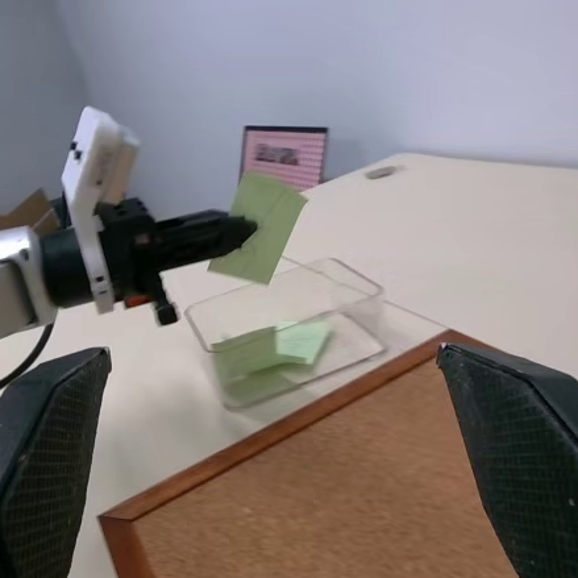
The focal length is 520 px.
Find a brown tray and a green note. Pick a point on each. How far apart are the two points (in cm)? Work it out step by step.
Brown tray: at (336, 520), depth ≈ 27.4 cm
Green note: at (265, 200), depth ≈ 33.1 cm
Gap across the image ≈ 18.6 cm
Depth gap = 33.1 − 27.4 = 5.7 cm
Total distance = √(gap across the image² + depth gap²) = √(18.6² + 5.7²) = 19.5 cm
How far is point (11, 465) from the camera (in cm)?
6.2
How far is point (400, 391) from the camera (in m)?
0.351
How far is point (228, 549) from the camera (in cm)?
27.6
